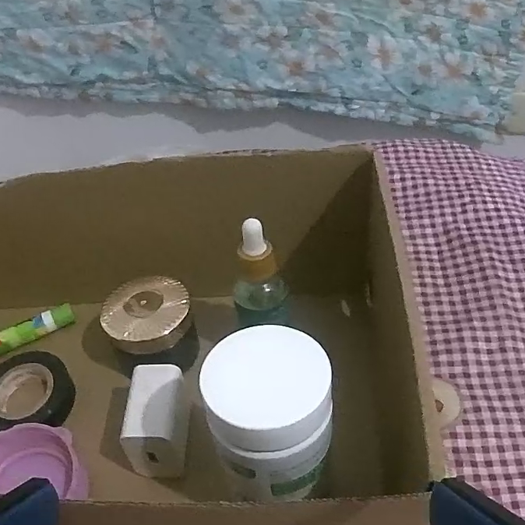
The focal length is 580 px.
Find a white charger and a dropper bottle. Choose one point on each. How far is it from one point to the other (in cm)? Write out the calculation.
White charger: pixel (153, 427), depth ≈ 28.4 cm
Dropper bottle: pixel (261, 297), depth ≈ 31.2 cm
Gap across the image ≈ 8.6 cm
Depth gap = 31.2 - 28.4 = 2.8 cm
Distance = sqrt(gap across the image^2 + depth gap^2) = sqrt(8.6^2 + 2.8^2) = 9.0 cm
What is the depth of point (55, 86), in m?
0.893
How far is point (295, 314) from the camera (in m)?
0.370
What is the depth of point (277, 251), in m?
0.357
